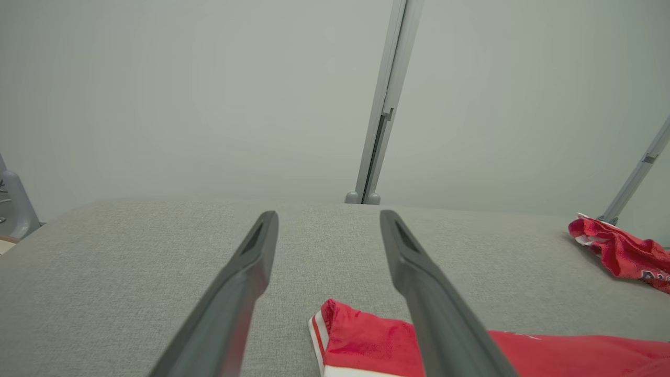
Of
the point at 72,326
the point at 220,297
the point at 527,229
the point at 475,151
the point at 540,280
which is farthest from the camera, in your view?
the point at 475,151

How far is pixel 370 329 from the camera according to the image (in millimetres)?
206

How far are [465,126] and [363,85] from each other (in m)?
0.338

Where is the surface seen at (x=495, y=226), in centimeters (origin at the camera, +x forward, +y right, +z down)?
(46.7, 29.8, 5.2)

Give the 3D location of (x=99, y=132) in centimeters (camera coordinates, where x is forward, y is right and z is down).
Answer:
(63.7, -61.0, -17.3)

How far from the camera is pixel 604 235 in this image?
39.9cm

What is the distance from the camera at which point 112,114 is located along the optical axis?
0.622m

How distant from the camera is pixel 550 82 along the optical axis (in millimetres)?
720

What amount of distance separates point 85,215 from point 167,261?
197mm

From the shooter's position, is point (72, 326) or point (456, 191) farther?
point (456, 191)

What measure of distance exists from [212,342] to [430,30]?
0.776 meters

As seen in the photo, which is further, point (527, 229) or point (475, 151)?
point (475, 151)

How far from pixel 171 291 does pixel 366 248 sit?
0.228 meters

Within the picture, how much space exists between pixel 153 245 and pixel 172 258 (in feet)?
0.133

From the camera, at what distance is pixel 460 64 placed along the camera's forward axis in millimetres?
671

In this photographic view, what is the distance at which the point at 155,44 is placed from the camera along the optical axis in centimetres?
56.8

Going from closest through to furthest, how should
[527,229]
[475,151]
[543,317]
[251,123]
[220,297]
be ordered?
[220,297]
[543,317]
[527,229]
[251,123]
[475,151]

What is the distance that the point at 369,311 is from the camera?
0.254 metres

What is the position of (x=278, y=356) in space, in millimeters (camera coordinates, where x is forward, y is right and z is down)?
(205, -46, 129)

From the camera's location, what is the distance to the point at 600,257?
1.354 ft

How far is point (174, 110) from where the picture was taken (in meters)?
0.638

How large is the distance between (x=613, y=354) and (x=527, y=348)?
0.306 feet
